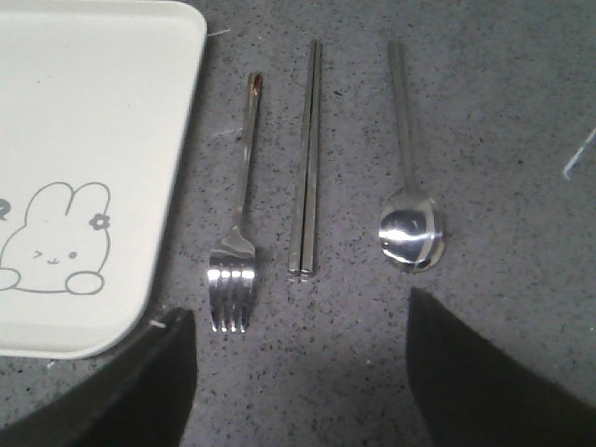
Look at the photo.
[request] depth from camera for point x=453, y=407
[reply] 0.090 meters
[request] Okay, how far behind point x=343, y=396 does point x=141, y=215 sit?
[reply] 0.050 meters
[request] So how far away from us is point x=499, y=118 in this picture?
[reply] 0.304 meters
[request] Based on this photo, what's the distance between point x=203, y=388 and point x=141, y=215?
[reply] 0.106 meters
